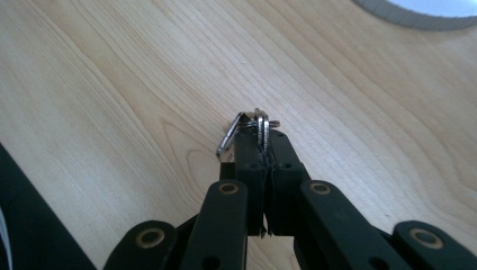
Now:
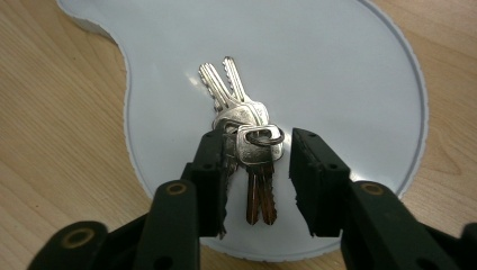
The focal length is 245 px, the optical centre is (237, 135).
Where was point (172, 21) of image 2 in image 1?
out of view
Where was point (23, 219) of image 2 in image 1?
out of view
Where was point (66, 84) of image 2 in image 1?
out of view
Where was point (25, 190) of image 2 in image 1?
out of view
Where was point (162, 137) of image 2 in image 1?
out of view
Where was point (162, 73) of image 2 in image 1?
out of view
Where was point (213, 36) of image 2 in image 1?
out of view
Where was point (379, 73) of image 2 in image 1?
out of view
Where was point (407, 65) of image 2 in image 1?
out of view
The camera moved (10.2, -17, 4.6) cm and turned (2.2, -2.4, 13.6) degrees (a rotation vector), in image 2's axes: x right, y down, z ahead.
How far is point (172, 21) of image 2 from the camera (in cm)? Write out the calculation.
In image 1: out of view, so can't triangulate
Depth by eye ≈ 15.5 cm
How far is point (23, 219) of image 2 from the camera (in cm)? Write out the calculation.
In image 1: out of view, so can't triangulate
Depth by eye ≈ 15.4 cm
